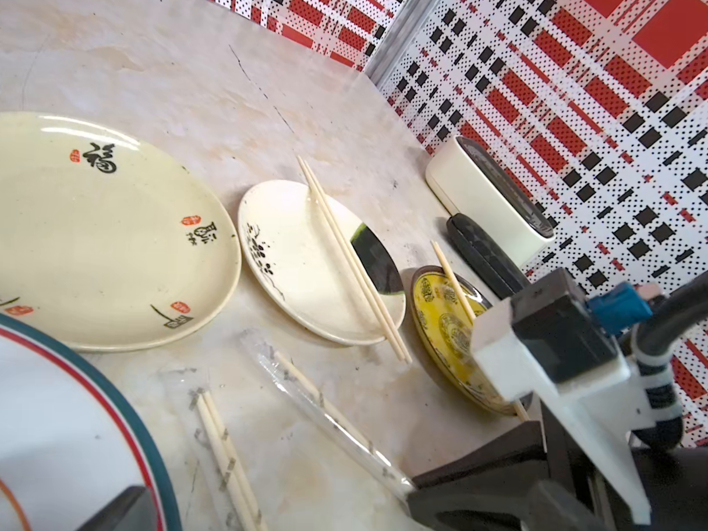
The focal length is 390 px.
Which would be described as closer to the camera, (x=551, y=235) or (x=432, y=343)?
(x=432, y=343)

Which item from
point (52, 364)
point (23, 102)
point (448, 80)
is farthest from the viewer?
point (448, 80)

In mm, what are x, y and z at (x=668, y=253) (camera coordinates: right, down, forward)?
(447, -15, 579)

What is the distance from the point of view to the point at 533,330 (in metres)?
0.156

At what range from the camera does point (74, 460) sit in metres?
0.137

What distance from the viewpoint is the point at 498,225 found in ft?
1.749

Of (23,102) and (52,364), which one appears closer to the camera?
(52,364)

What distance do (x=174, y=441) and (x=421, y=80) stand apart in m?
0.775

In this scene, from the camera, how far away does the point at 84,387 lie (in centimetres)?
14.8

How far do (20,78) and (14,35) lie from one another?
4.8cm

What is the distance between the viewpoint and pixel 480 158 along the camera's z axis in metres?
0.581

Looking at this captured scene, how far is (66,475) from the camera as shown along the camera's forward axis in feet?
0.439

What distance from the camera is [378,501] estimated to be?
0.701 ft

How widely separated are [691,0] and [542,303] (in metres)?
0.636

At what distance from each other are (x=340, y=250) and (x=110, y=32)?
0.883 ft

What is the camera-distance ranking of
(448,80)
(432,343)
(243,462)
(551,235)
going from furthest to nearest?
(448,80) > (551,235) > (432,343) > (243,462)

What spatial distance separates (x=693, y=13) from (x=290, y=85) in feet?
1.760

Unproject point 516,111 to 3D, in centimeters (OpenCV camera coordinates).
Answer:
(27.4, -24.4, 69.2)

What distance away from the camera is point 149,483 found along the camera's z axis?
143 mm

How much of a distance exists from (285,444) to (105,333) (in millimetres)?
101

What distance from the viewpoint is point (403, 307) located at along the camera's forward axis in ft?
1.048

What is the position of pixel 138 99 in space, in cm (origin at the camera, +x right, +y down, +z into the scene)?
(-17.0, -12.1, 30.8)

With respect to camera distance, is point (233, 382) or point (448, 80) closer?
point (233, 382)
